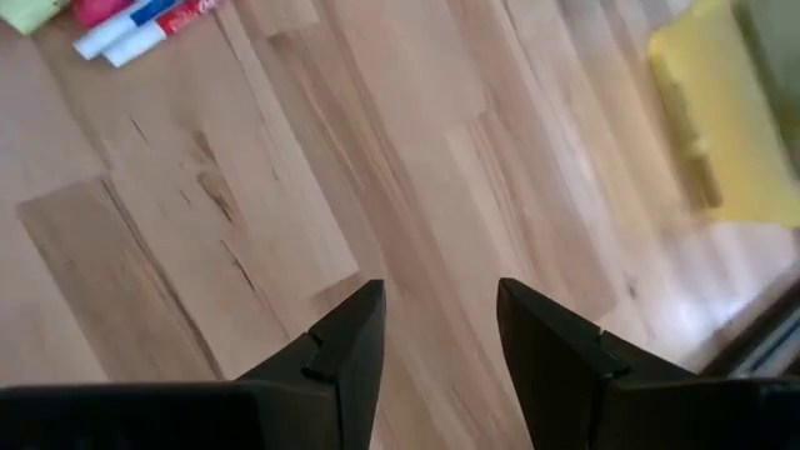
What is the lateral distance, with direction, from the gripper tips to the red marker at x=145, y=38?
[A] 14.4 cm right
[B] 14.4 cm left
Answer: B
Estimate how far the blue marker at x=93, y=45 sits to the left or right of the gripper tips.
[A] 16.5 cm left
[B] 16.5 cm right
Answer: A
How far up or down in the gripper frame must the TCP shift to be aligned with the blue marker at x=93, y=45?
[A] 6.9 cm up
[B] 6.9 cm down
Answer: A
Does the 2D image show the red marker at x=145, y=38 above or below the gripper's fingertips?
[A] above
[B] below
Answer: A
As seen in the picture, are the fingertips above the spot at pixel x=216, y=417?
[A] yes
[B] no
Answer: A
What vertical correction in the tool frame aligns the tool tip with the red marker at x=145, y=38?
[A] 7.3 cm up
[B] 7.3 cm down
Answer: A
